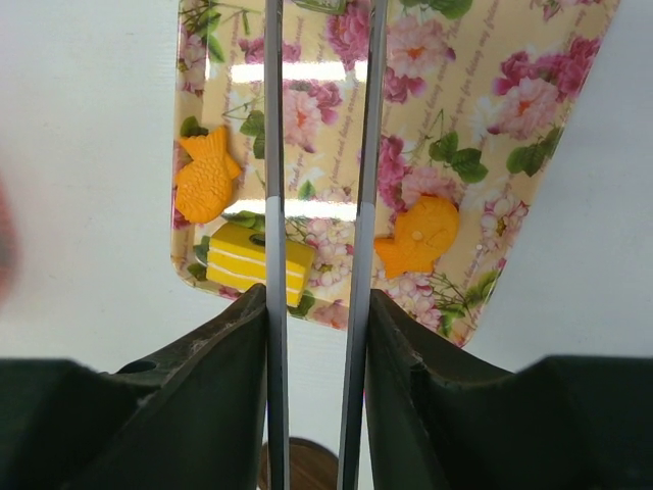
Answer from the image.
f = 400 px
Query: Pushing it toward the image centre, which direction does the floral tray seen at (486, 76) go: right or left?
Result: Left
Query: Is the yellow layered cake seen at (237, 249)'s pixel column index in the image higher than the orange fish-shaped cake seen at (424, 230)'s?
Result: No
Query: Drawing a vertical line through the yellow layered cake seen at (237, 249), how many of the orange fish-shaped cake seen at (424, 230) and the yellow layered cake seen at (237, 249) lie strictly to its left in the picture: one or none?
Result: None
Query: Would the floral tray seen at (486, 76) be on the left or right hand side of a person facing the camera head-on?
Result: Left
